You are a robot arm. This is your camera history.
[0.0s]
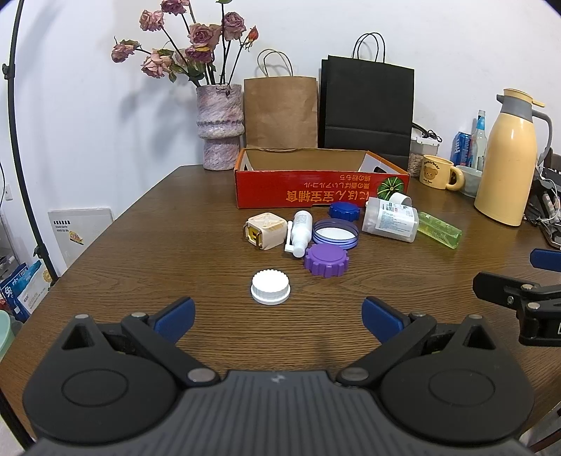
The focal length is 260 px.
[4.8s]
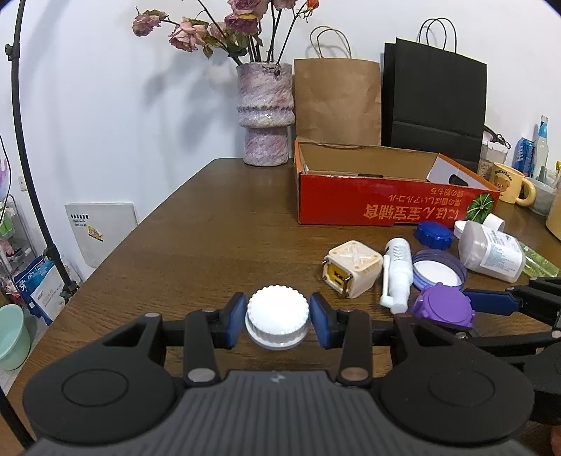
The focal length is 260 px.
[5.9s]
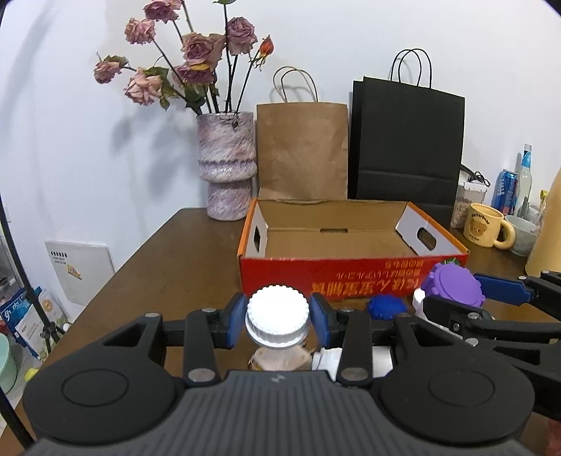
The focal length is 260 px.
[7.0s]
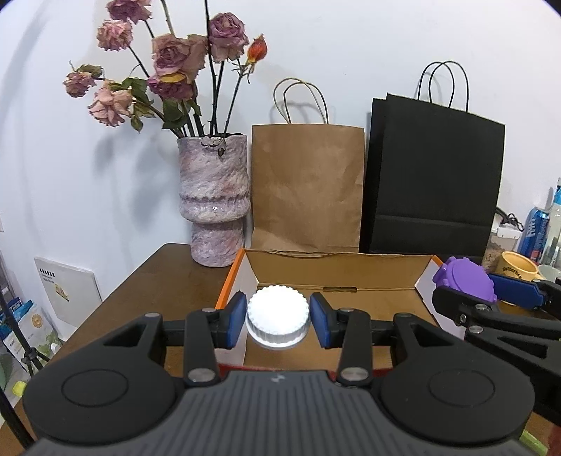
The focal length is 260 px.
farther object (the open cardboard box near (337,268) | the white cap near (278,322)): The open cardboard box
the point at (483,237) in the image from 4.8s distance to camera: 0.236 m
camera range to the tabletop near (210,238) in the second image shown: 0.324 m
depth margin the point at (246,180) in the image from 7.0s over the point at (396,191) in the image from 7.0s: 0.069 m
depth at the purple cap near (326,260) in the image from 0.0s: 0.299 m
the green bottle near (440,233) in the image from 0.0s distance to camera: 0.361 m
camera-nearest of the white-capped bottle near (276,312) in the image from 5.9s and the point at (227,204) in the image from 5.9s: The white-capped bottle near (276,312) in the image from 5.9s
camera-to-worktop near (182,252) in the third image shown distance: 0.462 m
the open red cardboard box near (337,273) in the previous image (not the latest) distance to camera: 0.319 m
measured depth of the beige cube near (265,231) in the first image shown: 0.336 m
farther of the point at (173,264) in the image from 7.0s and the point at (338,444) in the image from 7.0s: The point at (173,264) in the image from 7.0s
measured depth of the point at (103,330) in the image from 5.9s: 0.269 m
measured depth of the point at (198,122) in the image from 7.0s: 0.395 m
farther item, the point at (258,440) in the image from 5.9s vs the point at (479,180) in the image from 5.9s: The point at (479,180) in the image from 5.9s
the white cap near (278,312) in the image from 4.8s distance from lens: 0.143 m
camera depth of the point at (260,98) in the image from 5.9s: 0.577 m
